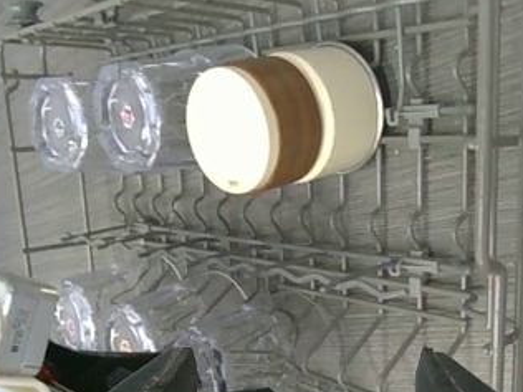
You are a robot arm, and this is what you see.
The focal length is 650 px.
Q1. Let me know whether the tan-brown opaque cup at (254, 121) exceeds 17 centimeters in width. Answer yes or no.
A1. No

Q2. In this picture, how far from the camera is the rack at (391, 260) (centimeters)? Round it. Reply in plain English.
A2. The estimated depth of the rack at (391, 260) from the camera is 38 centimeters.

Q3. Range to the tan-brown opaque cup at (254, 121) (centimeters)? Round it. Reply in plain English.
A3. In camera coordinates, the tan-brown opaque cup at (254, 121) has a depth of 31 centimeters.

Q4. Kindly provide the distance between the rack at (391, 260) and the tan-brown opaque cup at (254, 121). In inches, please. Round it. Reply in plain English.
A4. The segment joining the rack at (391, 260) and the tan-brown opaque cup at (254, 121) has a length of 5 inches.

